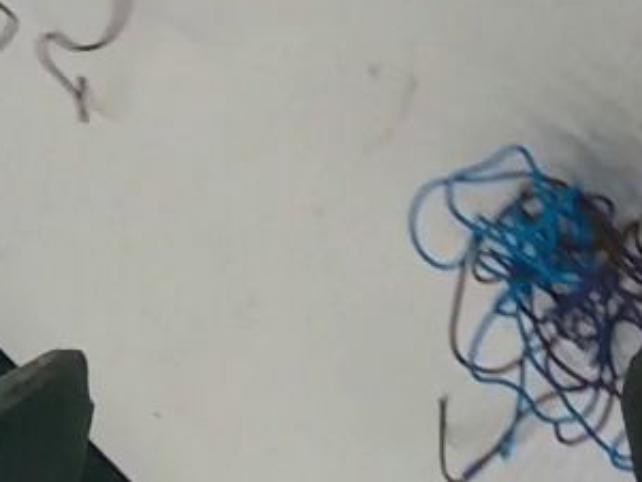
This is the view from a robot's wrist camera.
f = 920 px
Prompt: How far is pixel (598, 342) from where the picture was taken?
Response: 315 mm

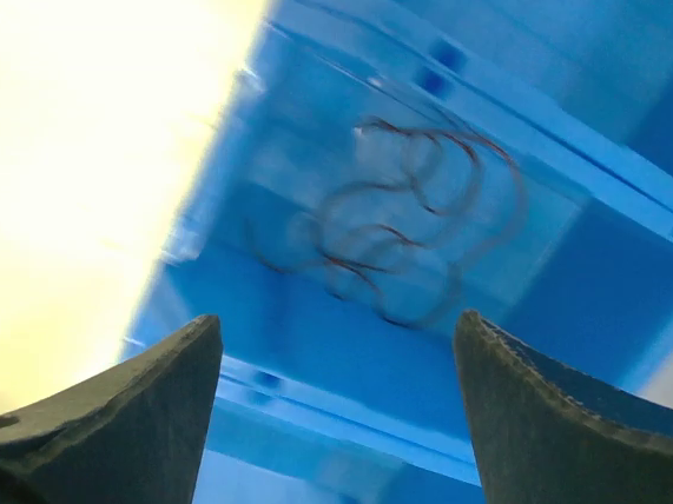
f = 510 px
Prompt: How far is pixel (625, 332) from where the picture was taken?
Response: 261 mm

